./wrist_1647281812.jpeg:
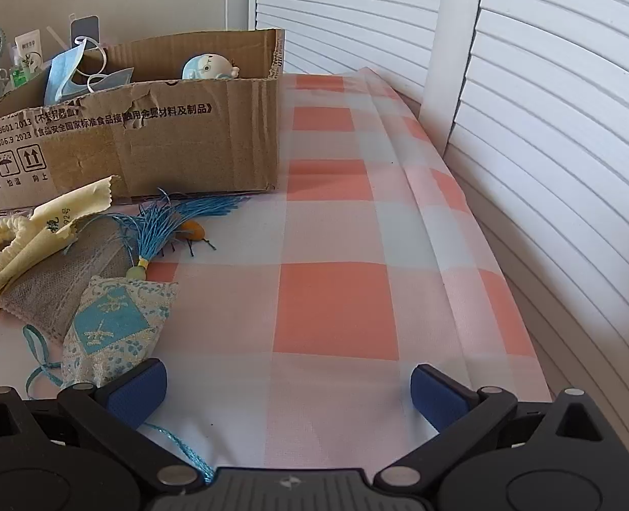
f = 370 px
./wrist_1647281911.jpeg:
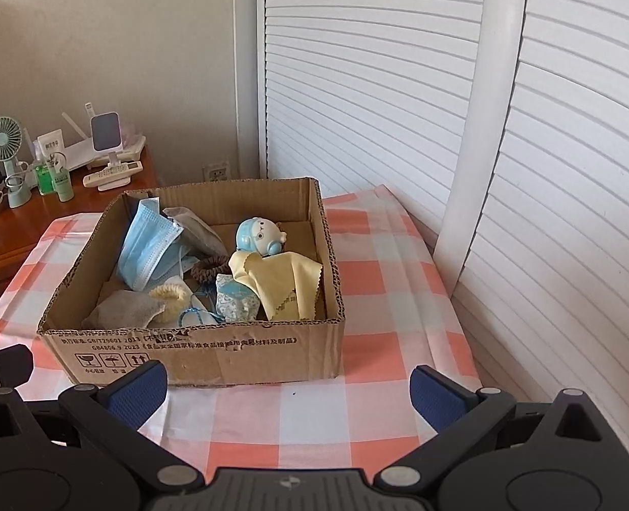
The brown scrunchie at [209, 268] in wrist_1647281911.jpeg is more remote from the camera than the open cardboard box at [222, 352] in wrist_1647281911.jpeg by 12.0 centimeters.
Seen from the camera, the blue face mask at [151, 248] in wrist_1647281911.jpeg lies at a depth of 37.0 centimeters.
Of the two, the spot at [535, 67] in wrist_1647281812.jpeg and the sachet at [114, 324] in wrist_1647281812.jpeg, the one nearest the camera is the sachet at [114, 324] in wrist_1647281812.jpeg.
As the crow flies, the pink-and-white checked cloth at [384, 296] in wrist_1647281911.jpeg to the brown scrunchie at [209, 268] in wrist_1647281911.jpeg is 19.1 centimeters.
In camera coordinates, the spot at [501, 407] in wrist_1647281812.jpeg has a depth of 7.7 centimeters.
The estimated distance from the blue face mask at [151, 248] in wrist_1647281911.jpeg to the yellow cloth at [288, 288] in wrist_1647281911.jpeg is 15.1 centimeters.
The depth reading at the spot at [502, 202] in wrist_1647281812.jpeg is 32.3 centimeters.
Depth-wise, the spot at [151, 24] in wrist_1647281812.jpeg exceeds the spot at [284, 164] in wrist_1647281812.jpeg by 53.6 centimeters.
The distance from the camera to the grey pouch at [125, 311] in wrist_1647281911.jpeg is 31.1 centimeters.
